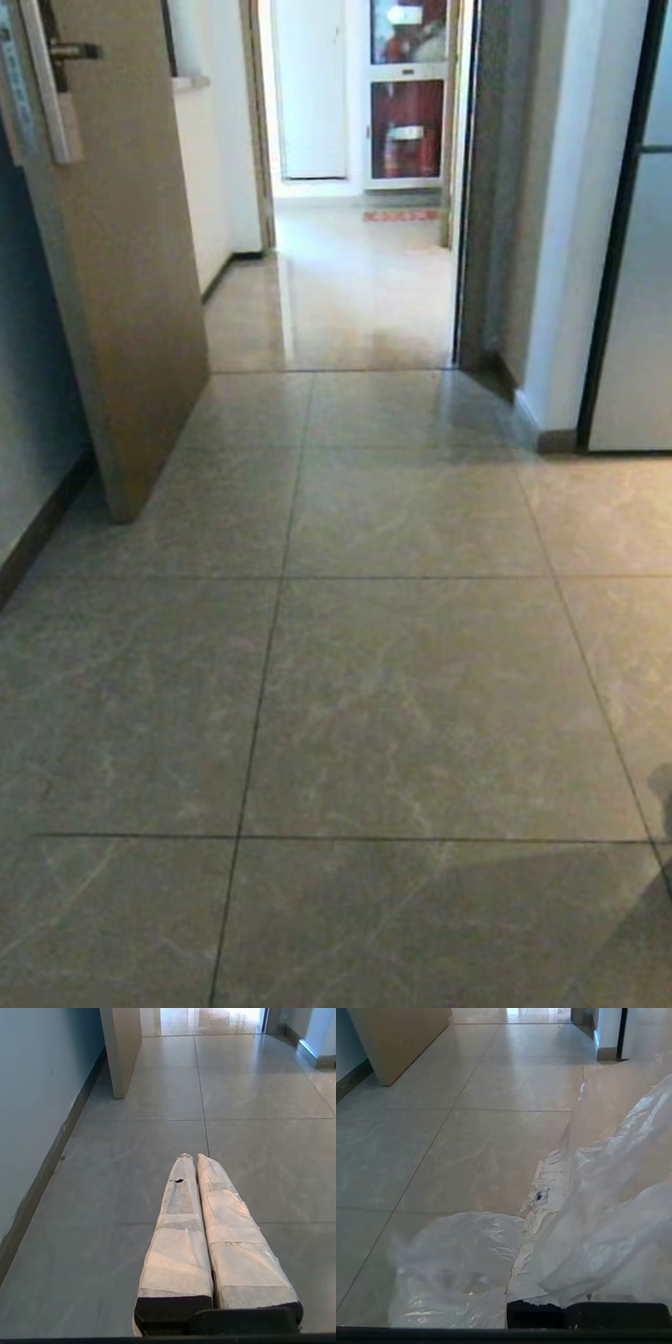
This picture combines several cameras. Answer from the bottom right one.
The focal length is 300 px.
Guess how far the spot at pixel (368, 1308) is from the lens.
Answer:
Around 78.7 centimeters
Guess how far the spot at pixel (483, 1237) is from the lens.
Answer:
Around 87.7 centimeters
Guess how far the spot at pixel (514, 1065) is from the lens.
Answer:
Around 174.4 centimeters
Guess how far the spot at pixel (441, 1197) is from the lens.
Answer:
Around 103.6 centimeters
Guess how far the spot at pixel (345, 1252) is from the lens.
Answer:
Around 92.4 centimeters
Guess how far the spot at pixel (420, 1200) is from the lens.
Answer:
Around 104.1 centimeters
